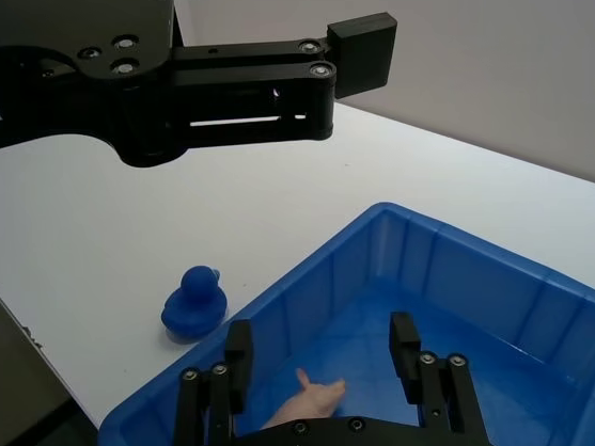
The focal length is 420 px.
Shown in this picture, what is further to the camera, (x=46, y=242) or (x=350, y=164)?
(x=350, y=164)

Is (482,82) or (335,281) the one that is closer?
(335,281)

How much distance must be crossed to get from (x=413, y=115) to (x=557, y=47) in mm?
192

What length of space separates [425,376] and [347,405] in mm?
146

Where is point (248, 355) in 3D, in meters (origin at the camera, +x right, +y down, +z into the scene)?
(-0.019, 0.051, 0.160)

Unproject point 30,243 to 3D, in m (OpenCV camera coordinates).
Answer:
(-0.270, 0.021, 0.429)

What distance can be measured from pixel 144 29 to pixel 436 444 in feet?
0.411

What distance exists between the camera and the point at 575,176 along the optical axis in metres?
0.474

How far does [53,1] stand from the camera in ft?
0.351

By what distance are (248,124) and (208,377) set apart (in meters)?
0.092

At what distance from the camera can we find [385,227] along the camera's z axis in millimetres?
324

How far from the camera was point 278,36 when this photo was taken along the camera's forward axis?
26.32 inches

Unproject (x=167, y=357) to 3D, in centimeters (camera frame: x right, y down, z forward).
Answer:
(-9.7, 10.1, 31.4)

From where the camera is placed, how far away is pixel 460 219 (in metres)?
0.417

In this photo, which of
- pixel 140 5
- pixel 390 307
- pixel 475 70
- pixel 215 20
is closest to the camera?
pixel 140 5

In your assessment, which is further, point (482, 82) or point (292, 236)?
point (482, 82)

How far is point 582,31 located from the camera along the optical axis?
0.403 meters

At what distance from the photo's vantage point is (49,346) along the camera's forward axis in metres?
0.330

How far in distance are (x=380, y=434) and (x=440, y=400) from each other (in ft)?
0.113

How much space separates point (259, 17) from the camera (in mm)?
680

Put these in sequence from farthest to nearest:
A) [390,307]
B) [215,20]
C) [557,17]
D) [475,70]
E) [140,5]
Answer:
[215,20], [475,70], [557,17], [390,307], [140,5]

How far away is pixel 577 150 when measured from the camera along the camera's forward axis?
1.506 feet

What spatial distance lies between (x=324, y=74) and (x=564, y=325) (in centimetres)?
24.9
